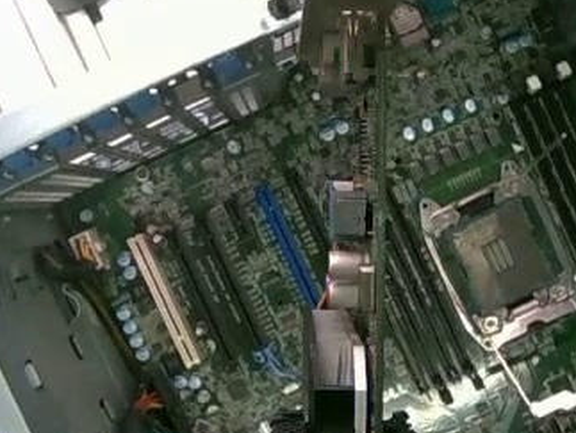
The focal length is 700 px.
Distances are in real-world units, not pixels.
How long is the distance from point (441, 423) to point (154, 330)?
7.38 inches

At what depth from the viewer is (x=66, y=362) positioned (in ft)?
1.180

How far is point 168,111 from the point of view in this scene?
33.3cm

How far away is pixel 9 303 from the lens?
328 millimetres

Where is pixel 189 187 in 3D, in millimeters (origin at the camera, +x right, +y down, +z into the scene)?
(-60, -17, 435)

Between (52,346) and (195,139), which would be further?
(195,139)

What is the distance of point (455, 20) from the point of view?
0.430 meters

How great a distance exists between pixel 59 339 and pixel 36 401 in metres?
0.059

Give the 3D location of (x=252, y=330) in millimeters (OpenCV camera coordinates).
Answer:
(-21, 69, 425)

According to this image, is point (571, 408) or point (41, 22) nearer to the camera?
point (571, 408)

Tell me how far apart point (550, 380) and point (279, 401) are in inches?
6.68

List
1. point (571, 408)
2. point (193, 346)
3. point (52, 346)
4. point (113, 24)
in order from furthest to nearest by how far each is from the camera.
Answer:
point (113, 24), point (193, 346), point (571, 408), point (52, 346)

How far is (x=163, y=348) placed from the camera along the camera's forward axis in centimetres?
43.4

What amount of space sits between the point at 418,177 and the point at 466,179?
0.030 metres

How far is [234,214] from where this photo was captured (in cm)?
42.7

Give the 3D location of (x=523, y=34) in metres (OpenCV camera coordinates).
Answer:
(0.144, -0.111, 0.425)

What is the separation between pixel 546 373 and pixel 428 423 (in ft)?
0.262

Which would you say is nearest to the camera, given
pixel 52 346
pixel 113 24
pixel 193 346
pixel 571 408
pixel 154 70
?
pixel 154 70

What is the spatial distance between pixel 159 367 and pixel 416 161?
0.203 meters

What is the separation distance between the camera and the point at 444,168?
0.431m

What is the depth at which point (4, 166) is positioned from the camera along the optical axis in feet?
1.058

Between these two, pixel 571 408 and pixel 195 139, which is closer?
pixel 571 408

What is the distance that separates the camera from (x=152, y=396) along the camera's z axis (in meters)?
0.411
